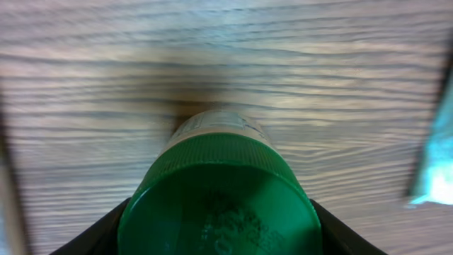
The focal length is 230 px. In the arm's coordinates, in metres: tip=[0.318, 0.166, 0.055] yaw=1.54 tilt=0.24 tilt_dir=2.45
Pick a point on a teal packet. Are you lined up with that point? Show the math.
Teal packet: at (433, 183)
Going straight down, the gripper lands at: (211, 156)
Offset right in the image ≈ 0.159 m
Offset up in the image ≈ -0.023 m
Image right, in the arm's axes = (cos(yaw), sin(yaw)) = (cos(1.54), sin(1.54)) = (0.031, 1.000)
Image up, in the arm's axes = (-sin(yaw), cos(yaw)) = (-1.000, 0.031)
Move = offset right · image right + offset up · image up = 0.159 · (0.031, 1.000) + (-0.023) · (-1.000, 0.031) = (0.028, 0.158) m
Goal = tip + move = (0.318, 0.166) + (0.028, 0.158) = (0.346, 0.324) m
Length of the move = √(0.028² + 0.158²) = 0.160 m
Lined up (within 0.02 m)? 0.160 ≥ 0.02, so no
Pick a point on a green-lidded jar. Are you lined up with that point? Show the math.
Green-lidded jar: at (219, 204)
Going straight down, the gripper lands at: (211, 156)
Offset right in the image ≈ -0.005 m (as if seen from straight overhead; perspective puts the point's pixel right of the landing spot)
Offset up in the image ≈ 0.018 m (as if seen from straight overhead; perspective puts the point's pixel below the landing spot)
Image right, in the arm's axes = (cos(yaw), sin(yaw)) = (cos(1.54), sin(1.54)) = (0.031, 1.000)
Image up, in the arm's axes = (-sin(yaw), cos(yaw)) = (-1.000, 0.031)
Move = offset right · image right + offset up · image up = -0.005 · (0.031, 1.000) + 0.018 · (-1.000, 0.031) = (-0.018, -0.004) m
Goal = tip + move = (0.318, 0.166) + (-0.018, -0.004) = (0.300, 0.162) m
Length of the move = √((-0.018)² + (-0.004)²) = 0.018 m
Lined up (within 0.02 m)? 0.018 < 0.02, so yes
